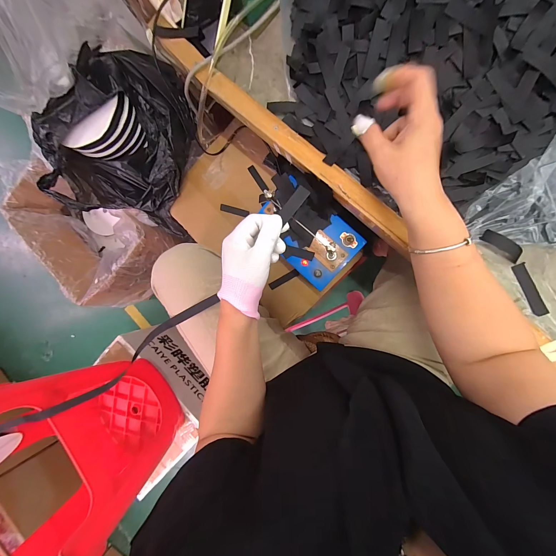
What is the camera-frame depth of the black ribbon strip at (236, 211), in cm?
60.4
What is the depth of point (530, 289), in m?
0.338
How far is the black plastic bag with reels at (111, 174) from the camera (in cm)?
59.8
